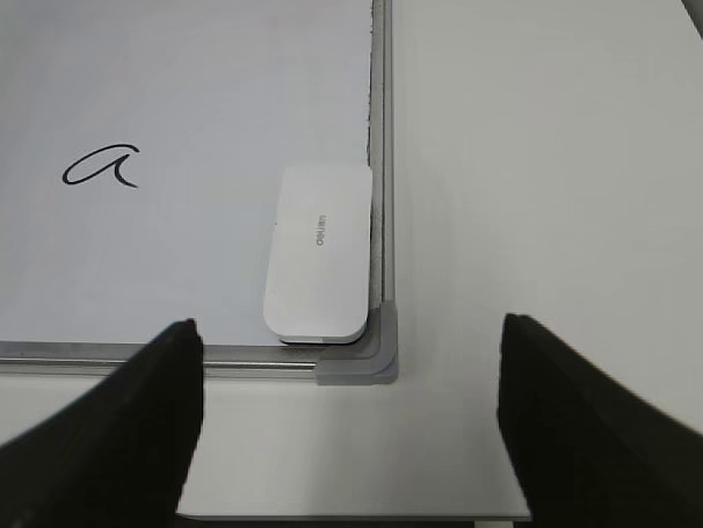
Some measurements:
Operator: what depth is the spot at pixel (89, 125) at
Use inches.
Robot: 18.0 in
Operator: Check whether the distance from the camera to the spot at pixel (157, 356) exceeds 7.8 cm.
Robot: yes
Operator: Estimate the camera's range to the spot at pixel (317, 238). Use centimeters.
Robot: 34.0 cm
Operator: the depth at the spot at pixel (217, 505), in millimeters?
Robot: 302 mm
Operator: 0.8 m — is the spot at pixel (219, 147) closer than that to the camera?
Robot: yes
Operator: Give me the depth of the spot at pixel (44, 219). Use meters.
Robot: 0.407 m
